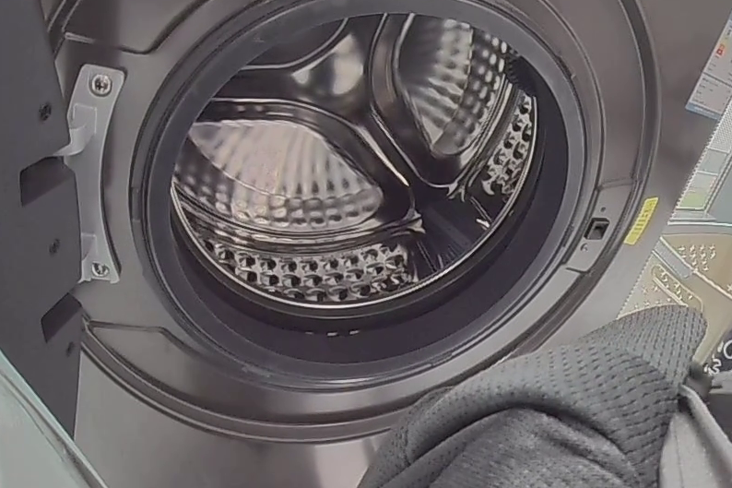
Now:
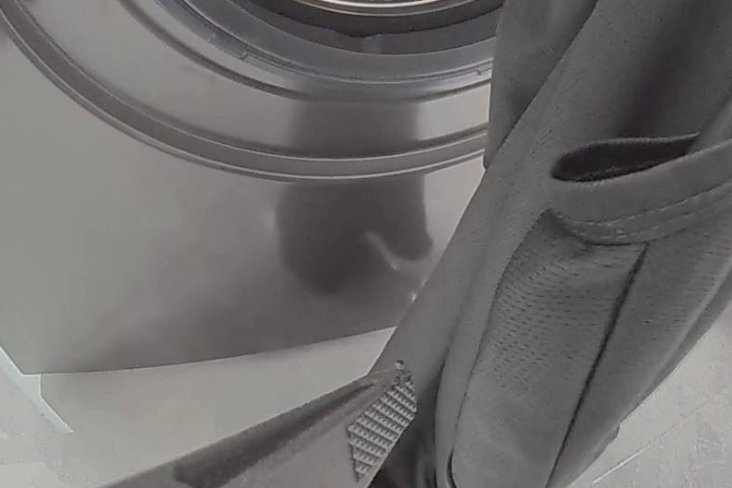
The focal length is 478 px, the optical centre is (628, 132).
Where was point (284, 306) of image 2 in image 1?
out of view
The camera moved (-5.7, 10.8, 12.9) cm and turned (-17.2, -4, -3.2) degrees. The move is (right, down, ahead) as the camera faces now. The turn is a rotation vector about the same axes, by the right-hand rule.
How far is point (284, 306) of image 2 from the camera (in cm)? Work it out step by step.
In image 1: out of view, so can't triangulate
Estimated depth ≈ 32.0 cm
